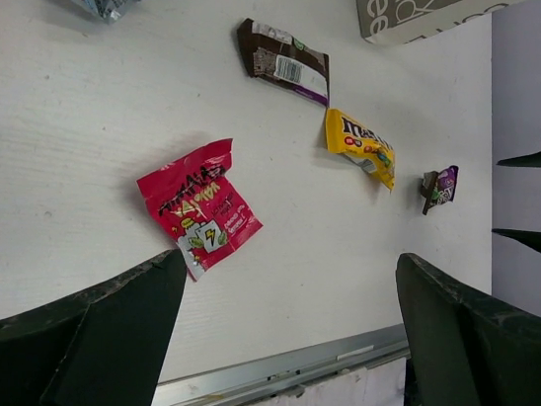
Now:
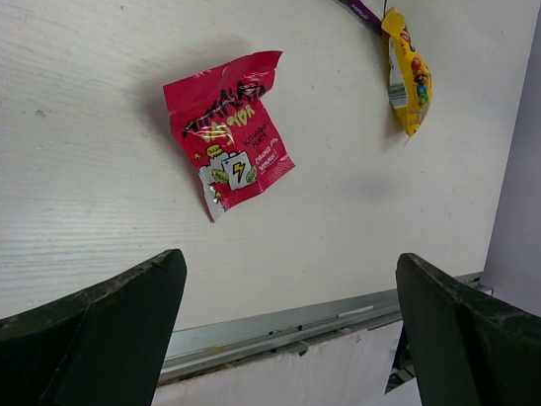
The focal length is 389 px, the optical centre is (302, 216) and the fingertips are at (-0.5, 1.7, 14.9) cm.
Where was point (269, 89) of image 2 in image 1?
[228, 167]
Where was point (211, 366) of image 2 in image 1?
out of view
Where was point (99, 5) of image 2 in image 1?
[86, 130]
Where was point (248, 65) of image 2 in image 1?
[205, 153]
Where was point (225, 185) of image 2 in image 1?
[201, 249]
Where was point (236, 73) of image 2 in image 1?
[197, 161]
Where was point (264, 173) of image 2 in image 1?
[234, 235]
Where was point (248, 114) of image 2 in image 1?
[214, 189]
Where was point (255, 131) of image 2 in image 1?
[221, 202]
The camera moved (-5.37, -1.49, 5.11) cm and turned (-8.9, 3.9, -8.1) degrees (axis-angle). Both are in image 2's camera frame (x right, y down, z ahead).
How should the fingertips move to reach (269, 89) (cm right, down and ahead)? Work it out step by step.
Match in image 1: (228, 167)
Lens distortion: small
With the camera's turn undone = (228, 167) rotated by (8.9, -3.9, 8.1) degrees = (210, 90)
Parallax in x = 210 − 269 = -59 px
Pixels from centre = 210 − 302 = -92 px
Depth = (focal length × move right − pixels from centre × move ahead) ÷ parallax = (389 × (-5.37) − (-92) × 5.11) ÷ (-59) = (-2088.93 − (-470.12)) ÷ (-59) = -1618.81 ÷ (-59) = 27.4 cm
Right of the camera = (x − centre x) × depth ÷ focal length = (269 − 302) × 27.4 ÷ 389 = -2.3 cm
Down from the camera = (y − centre y) × depth ÷ focal length = (89 − 216) × 27.4 ÷ 389 = -8.9 cm
Offset = (right, down, depth) − fingertips = (-2.3, -8.9, 27.4) − (-0.5, 1.7, 14.9) = (-1.8, -10.6, 12.5) cm
Is that point where the fingertips would close? no
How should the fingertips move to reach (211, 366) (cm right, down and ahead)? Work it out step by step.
Match in image 1: out of view, so can't triangulate
Estimated depth ≈ 31.3 cm
Right of the camera ≈ -7.4 cm
Down from the camera ≈ 12.2 cm
Offset = (right, down, depth) − fingertips = (-7.4, 12.2, 31.3) − (-0.5, 1.7, 14.9) = (-6.9, 10.5, 16.4) cm
Is that point where the fingertips would close? no
